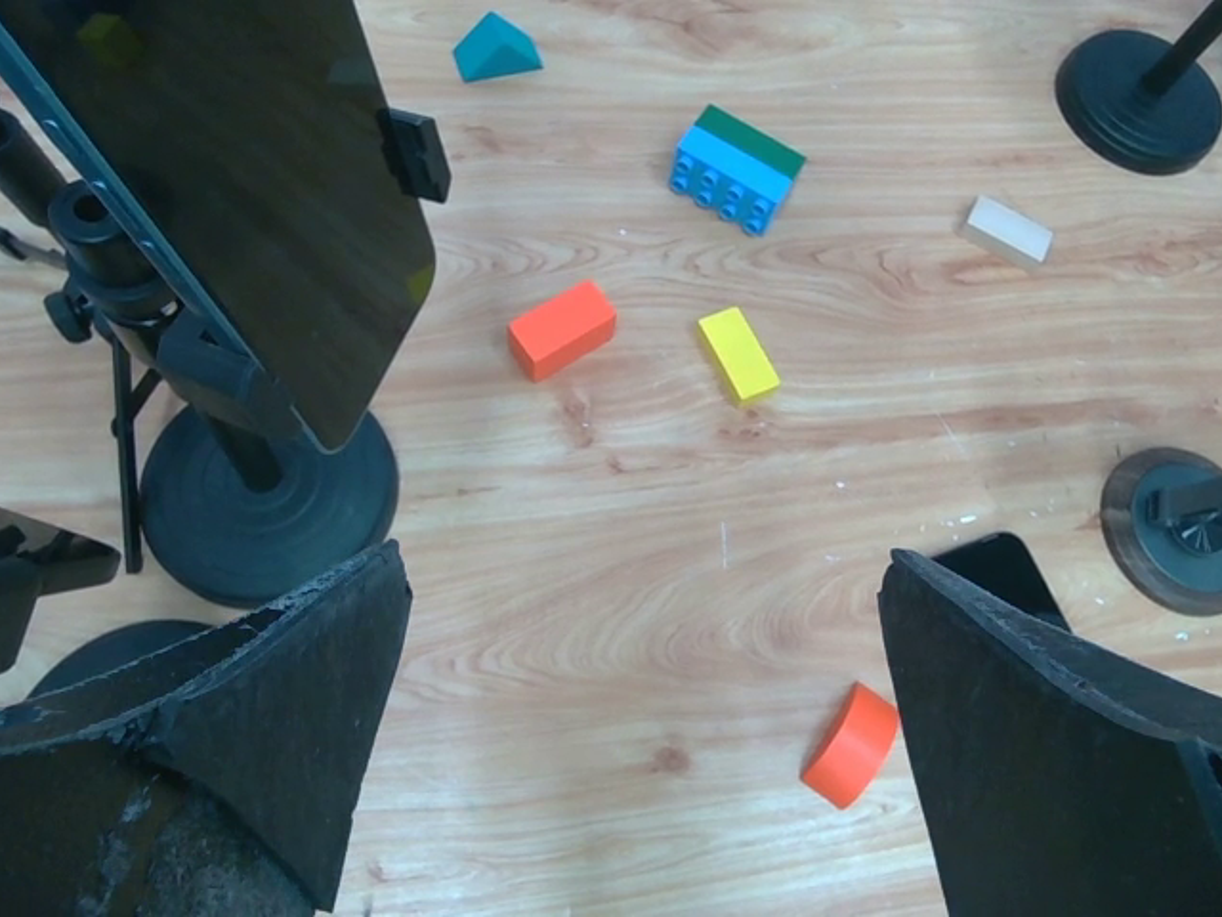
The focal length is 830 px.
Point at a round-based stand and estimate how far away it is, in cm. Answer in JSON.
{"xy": [239, 543], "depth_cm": 35.8}
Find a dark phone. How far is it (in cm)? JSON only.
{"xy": [991, 562], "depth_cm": 41.4}
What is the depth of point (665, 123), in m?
0.493
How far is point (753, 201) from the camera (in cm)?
45.1
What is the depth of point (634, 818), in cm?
35.9
